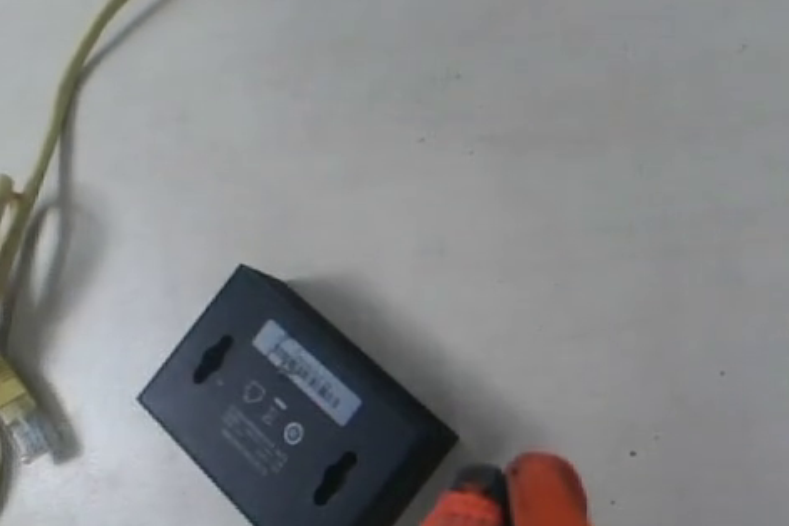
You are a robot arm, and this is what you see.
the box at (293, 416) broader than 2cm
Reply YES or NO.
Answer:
YES
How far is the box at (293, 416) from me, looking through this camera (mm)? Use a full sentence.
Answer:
Along the camera's viewing axis, the box at (293, 416) is 236mm out.
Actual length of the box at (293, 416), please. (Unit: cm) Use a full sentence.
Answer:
In real life, the box at (293, 416) is about 8.6cm long.
